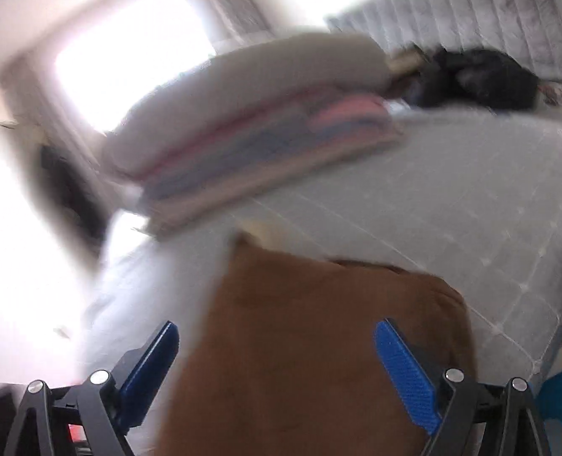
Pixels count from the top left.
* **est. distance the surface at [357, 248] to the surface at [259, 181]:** 433 mm
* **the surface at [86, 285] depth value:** 1822 mm
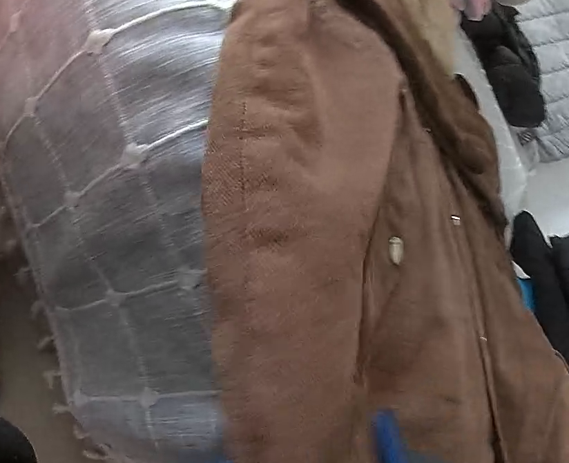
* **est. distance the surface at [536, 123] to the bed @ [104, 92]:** 1618 mm
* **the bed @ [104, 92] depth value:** 201 mm
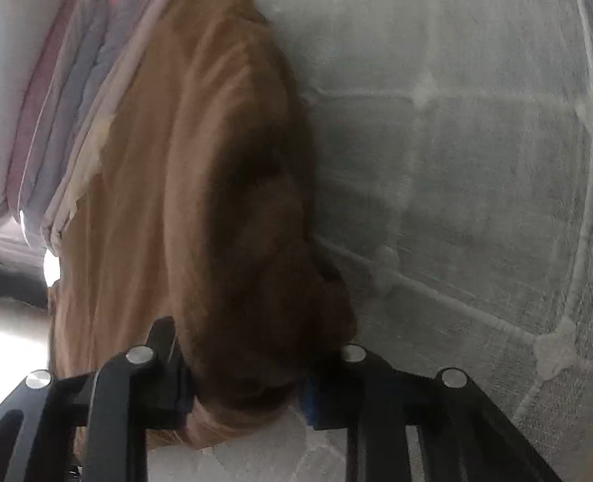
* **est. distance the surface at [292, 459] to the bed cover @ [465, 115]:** 175 mm
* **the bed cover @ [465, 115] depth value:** 116 mm
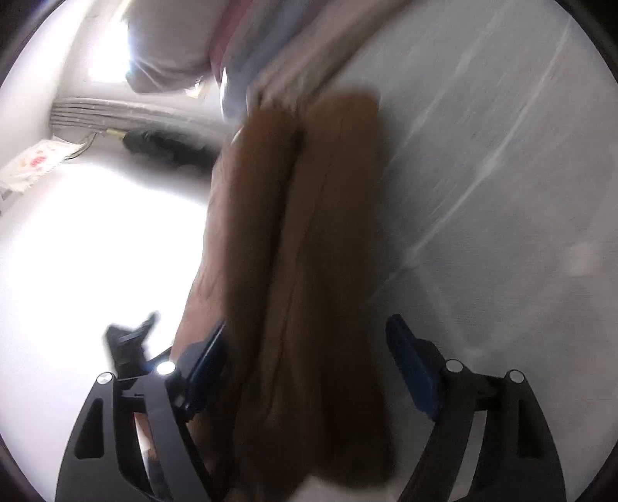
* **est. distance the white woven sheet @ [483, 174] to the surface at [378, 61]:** 236 mm
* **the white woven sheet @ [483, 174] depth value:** 102 mm
